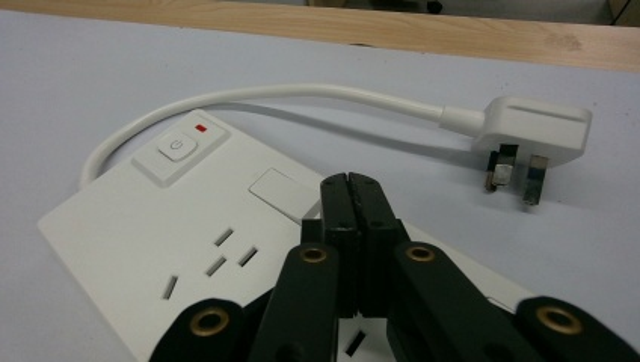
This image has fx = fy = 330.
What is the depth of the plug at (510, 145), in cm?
12.9
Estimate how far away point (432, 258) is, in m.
0.069
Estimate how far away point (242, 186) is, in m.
0.129
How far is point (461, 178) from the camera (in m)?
0.151
